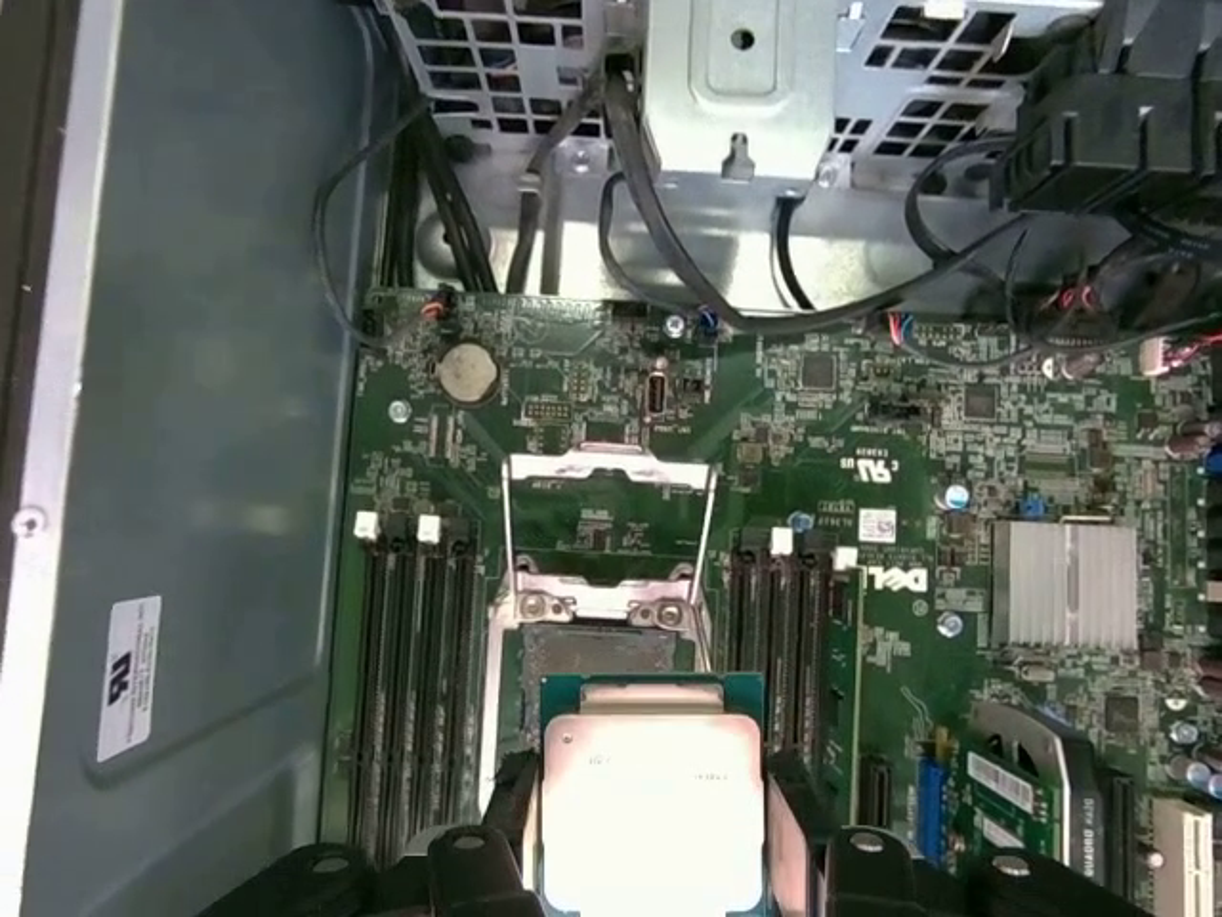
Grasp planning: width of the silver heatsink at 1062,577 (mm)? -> 47 mm
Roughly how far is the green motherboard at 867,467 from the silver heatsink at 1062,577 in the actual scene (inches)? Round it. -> 3 in
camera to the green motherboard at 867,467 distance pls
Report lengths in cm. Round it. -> 26 cm
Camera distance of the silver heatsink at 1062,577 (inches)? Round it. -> 10 in
